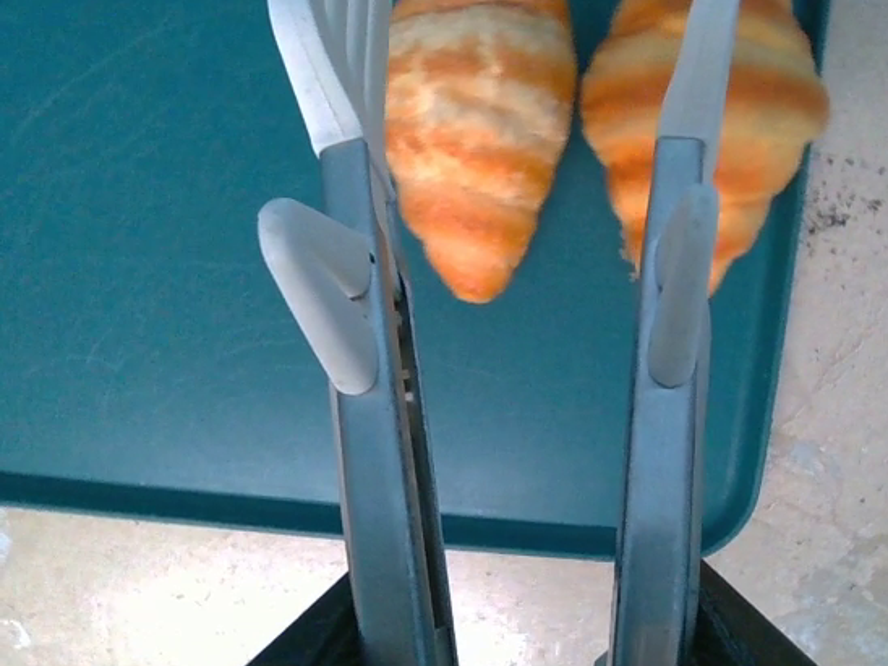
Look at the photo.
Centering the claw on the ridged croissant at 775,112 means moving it 75 millimetres to the right and 54 millimetres up.
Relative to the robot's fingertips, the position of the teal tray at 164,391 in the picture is higher.
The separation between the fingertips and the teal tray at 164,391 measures 214 millimetres.
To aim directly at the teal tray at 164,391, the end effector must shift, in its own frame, down.
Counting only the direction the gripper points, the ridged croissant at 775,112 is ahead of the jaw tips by 140 millimetres.
